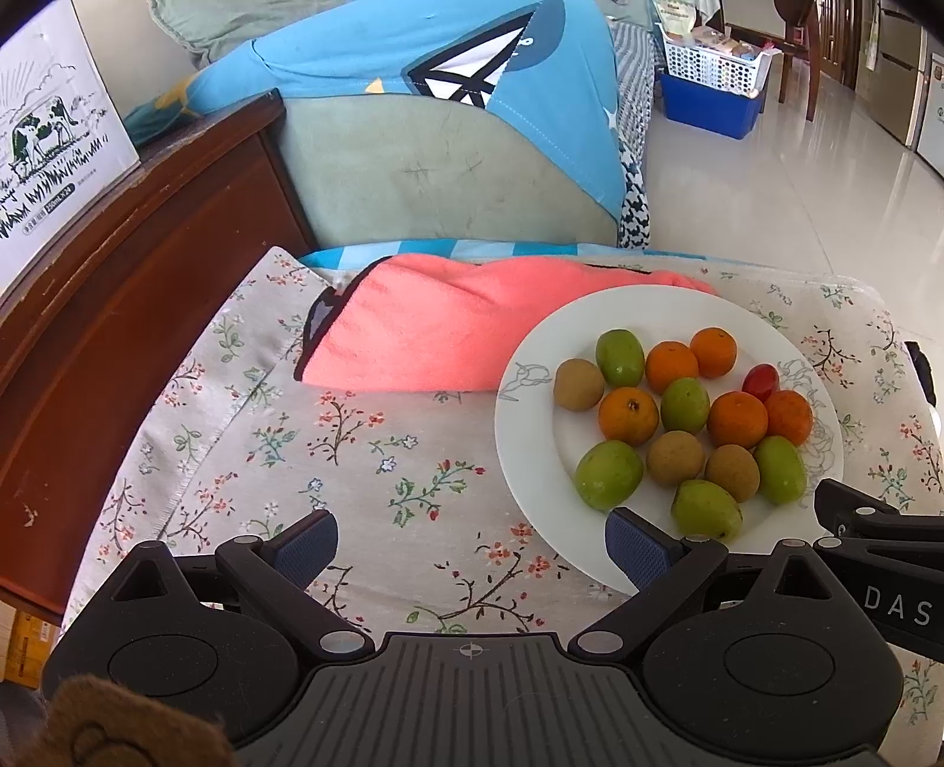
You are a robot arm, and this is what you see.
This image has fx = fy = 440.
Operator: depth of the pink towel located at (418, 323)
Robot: 28.4 cm
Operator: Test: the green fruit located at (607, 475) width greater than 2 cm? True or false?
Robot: true
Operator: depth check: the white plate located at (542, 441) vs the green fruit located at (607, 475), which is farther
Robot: the white plate
